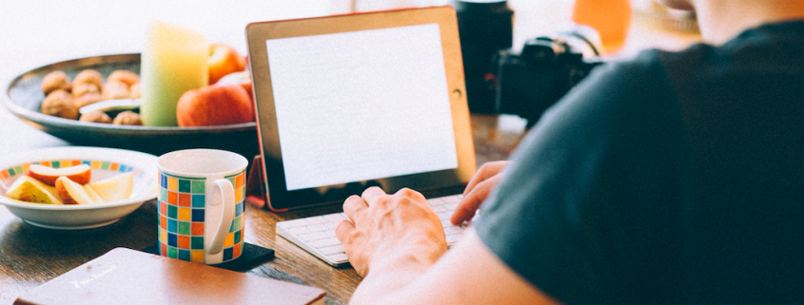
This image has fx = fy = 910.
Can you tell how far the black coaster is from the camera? 0.847 m
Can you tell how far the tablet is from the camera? 1.008 m
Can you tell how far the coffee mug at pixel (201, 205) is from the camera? 0.809 m
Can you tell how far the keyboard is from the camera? 0.885 m
